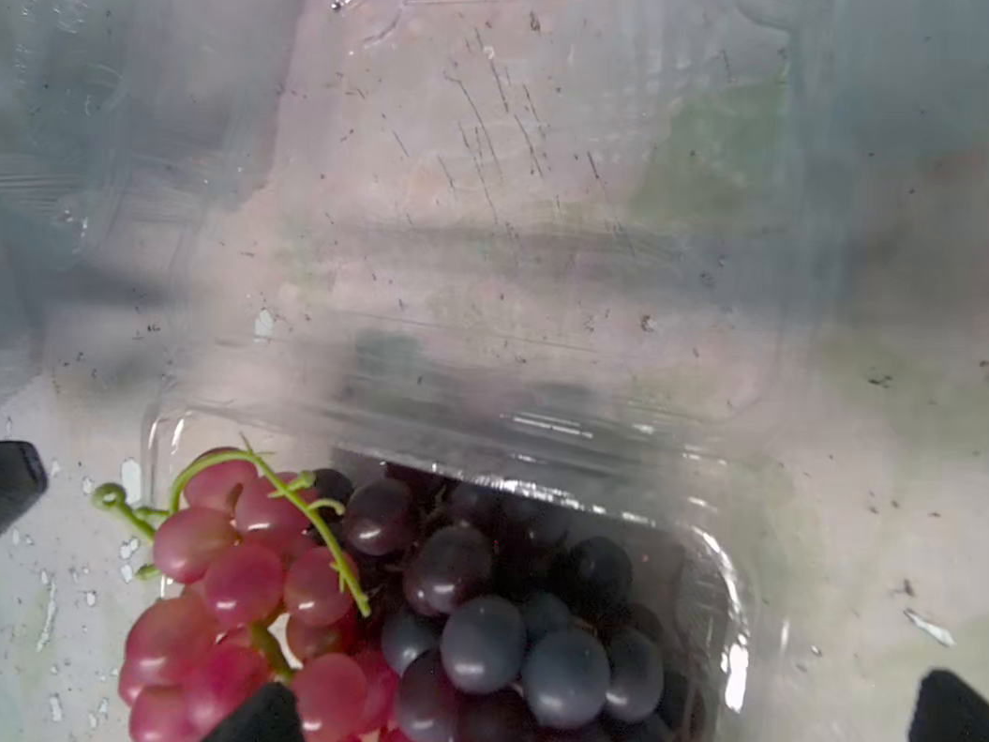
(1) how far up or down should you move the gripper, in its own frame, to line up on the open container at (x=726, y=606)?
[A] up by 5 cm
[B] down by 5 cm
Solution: [B]
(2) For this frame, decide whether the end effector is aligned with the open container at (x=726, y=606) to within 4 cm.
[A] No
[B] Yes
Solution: [A]
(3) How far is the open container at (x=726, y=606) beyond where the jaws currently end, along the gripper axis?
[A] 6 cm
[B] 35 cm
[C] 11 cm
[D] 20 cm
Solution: [A]
